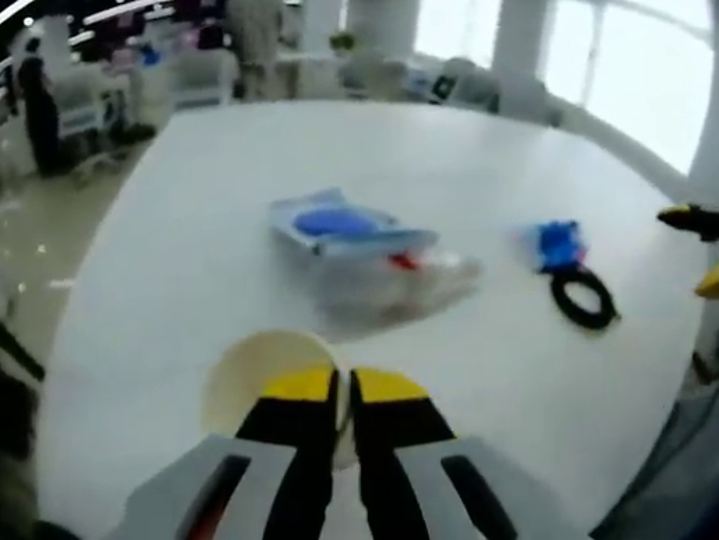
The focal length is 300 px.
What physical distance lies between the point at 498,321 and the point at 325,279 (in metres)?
0.184

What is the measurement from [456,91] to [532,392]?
2.324 meters

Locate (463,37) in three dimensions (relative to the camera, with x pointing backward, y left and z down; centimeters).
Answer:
(-264.7, -134.8, -279.1)

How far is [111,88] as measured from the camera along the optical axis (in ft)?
5.206

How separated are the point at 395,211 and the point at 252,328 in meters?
0.254

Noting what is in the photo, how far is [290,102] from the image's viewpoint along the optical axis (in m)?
0.850

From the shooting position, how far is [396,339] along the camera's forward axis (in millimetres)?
259

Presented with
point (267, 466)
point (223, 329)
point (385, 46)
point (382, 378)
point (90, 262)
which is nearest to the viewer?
point (267, 466)

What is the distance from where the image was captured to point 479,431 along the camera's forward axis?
19.8 cm

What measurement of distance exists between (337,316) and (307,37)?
5.542 meters

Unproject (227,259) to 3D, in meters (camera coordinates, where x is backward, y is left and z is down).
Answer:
(-0.304, 0.145, -0.010)

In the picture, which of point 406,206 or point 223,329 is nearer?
point 223,329

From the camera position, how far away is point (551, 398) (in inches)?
8.58

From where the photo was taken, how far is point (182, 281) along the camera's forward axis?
27.0cm

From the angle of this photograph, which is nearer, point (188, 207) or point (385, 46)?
point (188, 207)

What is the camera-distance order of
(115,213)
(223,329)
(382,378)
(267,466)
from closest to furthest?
(267,466) → (382,378) → (223,329) → (115,213)

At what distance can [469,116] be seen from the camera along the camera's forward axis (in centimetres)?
101.1

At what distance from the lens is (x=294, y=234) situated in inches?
10.09

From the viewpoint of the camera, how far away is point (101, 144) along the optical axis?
1.728m

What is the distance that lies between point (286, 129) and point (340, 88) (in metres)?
2.155

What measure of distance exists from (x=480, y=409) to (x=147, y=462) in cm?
26.1

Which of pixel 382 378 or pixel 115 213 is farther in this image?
pixel 115 213

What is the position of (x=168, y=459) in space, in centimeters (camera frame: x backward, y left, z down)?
(-14.8, 13.2, 14.1)
